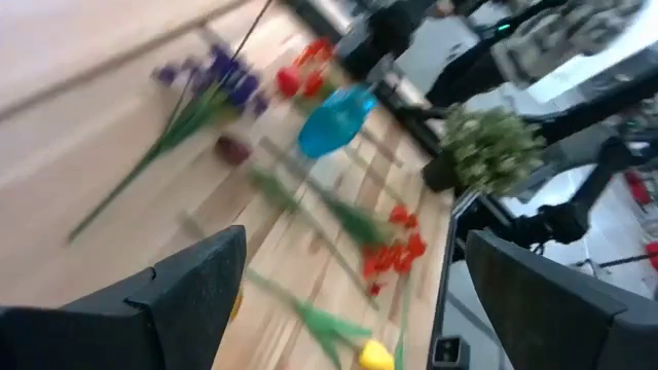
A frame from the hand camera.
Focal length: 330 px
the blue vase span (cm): 14.3
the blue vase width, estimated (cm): 6.9
